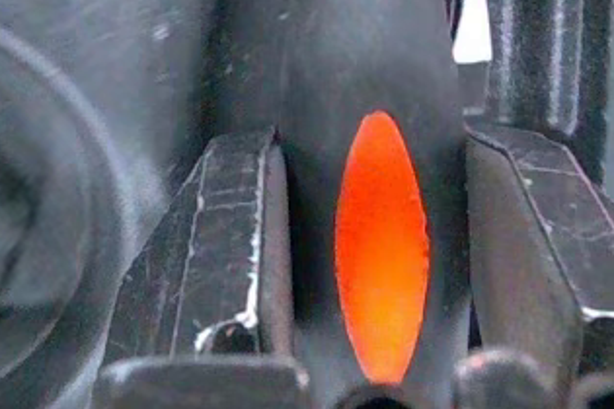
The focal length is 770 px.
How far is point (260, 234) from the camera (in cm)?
7.8
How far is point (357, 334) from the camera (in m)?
0.092
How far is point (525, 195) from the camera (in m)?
0.081
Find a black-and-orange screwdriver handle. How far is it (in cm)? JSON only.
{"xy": [373, 36], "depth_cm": 9.4}
